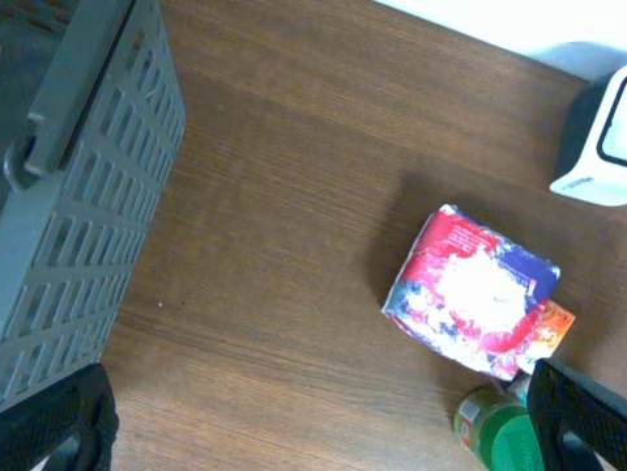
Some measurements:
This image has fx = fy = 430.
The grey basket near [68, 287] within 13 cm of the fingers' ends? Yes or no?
No
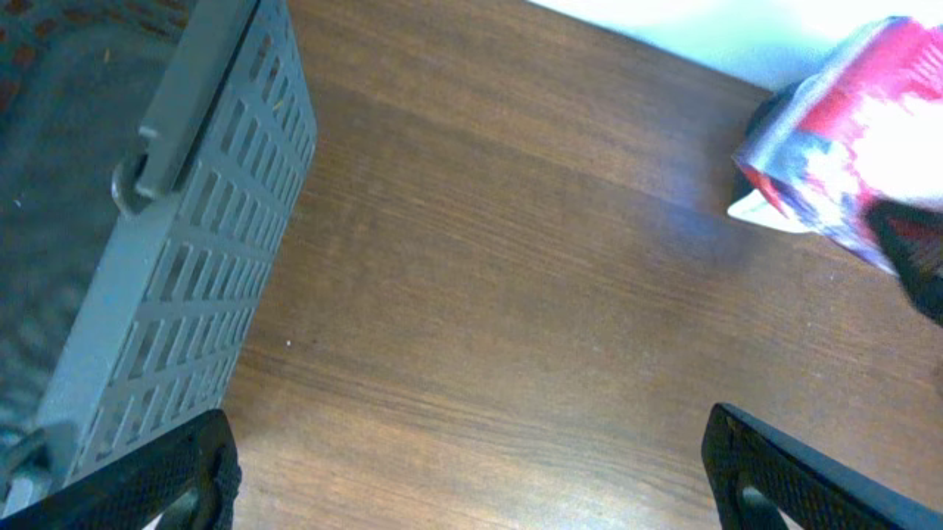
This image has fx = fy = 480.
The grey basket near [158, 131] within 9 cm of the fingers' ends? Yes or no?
No
